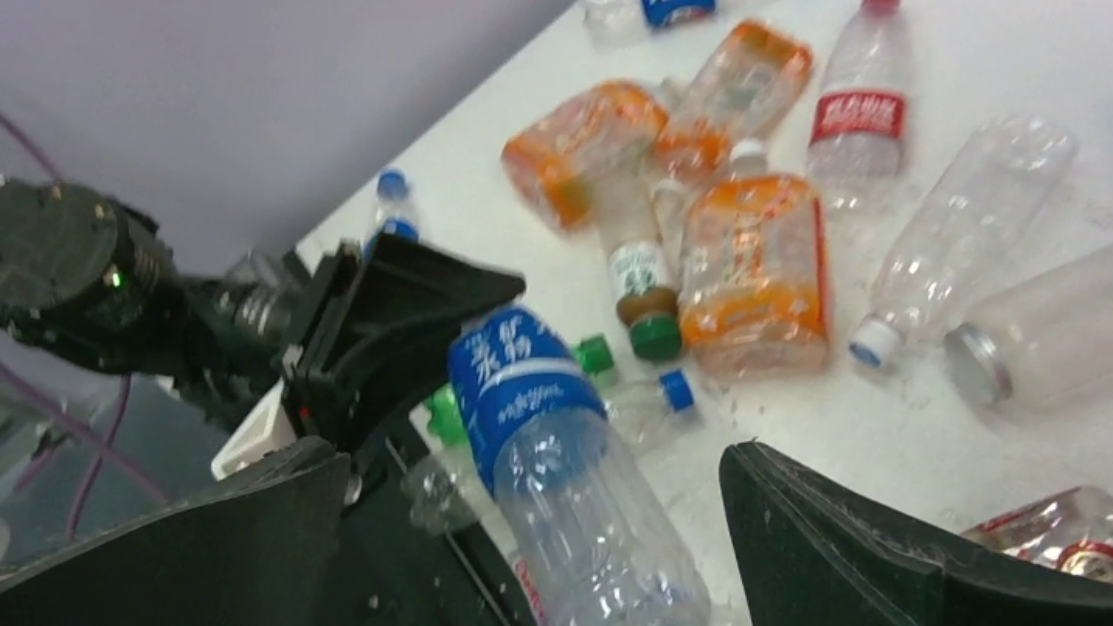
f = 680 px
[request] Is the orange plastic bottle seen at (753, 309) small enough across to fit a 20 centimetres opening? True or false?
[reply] True
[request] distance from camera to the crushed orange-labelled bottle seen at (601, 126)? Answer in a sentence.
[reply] The depth is 62.8 centimetres.
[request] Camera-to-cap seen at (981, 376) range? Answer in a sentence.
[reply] It's 42.3 centimetres away.
